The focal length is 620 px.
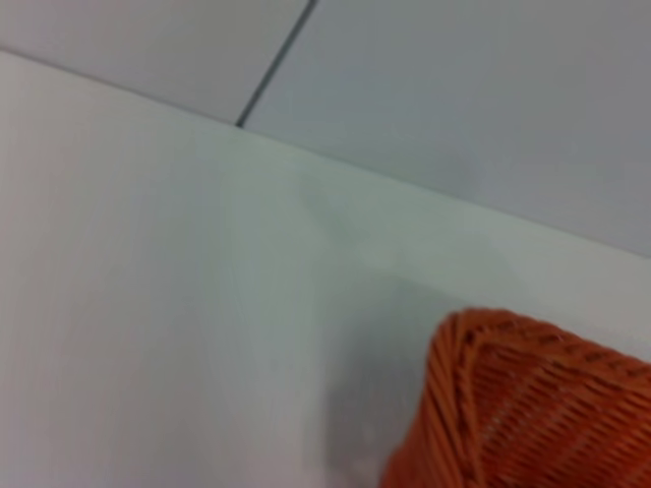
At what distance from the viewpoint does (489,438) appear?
34.0cm

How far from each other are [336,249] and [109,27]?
0.18 metres

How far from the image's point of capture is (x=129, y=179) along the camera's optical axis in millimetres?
340

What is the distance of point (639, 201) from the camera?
1.460 ft

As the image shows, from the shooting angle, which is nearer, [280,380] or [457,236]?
[280,380]

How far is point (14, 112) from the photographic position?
1.092 feet

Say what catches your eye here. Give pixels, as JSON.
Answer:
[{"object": "basket", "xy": [530, 401]}]

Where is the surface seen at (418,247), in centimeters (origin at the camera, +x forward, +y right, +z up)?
(40.6, 6.5, -0.1)

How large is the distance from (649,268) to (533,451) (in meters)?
0.25

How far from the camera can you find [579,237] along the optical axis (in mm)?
489

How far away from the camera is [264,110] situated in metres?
0.39

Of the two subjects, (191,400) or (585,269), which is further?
(585,269)

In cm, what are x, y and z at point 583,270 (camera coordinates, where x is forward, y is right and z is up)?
(46.8, 19.8, -1.8)

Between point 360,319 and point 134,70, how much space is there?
0.646ft

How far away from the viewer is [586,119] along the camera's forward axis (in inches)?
15.01

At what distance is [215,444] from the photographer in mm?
277

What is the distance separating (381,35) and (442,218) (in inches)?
5.70
